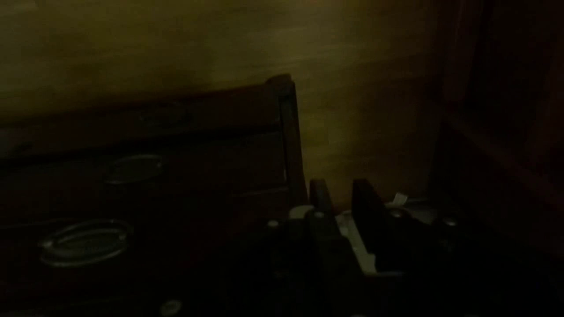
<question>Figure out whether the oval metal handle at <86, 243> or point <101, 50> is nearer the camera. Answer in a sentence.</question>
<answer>Between the oval metal handle at <86, 243> and point <101, 50>, the nearer to the camera turns out to be the oval metal handle at <86, 243>.</answer>
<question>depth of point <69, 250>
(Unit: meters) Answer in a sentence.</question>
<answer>In camera coordinates, point <69, 250> has a depth of 0.360 meters.</answer>
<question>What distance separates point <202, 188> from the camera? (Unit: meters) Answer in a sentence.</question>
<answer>From the viewpoint of this photo, point <202, 188> is 0.438 meters away.</answer>
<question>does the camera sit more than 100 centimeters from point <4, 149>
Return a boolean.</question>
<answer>false</answer>
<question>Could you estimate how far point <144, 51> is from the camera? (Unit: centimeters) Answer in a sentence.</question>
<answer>The camera is separated from point <144, 51> by 84.1 centimeters.</answer>
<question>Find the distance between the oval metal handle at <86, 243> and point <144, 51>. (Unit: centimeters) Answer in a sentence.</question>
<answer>A straight line from the oval metal handle at <86, 243> to point <144, 51> would be 62.4 centimeters long.</answer>
